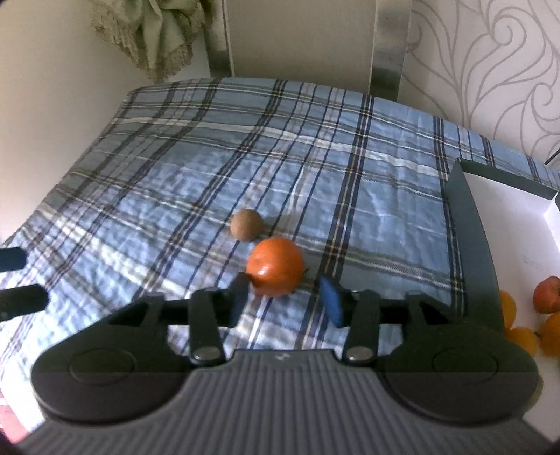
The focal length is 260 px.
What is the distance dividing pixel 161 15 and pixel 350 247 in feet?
1.62

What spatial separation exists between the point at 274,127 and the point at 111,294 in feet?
0.86

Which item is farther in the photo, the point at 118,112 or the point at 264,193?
the point at 118,112

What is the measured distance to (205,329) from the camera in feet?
0.22

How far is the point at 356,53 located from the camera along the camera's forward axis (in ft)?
1.23

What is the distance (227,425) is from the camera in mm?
33

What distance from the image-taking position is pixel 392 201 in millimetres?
229

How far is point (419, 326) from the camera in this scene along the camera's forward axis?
0.06m

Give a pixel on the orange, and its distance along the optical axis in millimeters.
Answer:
(275,266), 142 millimeters

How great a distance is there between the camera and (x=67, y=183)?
0.904 feet

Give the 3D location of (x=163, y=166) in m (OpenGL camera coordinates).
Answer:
(-0.141, 0.058, -0.279)

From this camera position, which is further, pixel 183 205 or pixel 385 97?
pixel 385 97

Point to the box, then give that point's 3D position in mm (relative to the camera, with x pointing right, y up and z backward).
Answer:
(470, 224), at (151, -7, -171)

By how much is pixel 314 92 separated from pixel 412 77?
23.4 cm

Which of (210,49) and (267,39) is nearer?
(267,39)

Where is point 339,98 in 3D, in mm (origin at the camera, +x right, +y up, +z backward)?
(77, 161, -330)

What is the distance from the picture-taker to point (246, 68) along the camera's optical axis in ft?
1.56

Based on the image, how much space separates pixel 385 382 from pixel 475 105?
1.808 ft

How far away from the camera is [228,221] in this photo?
22.0 centimetres
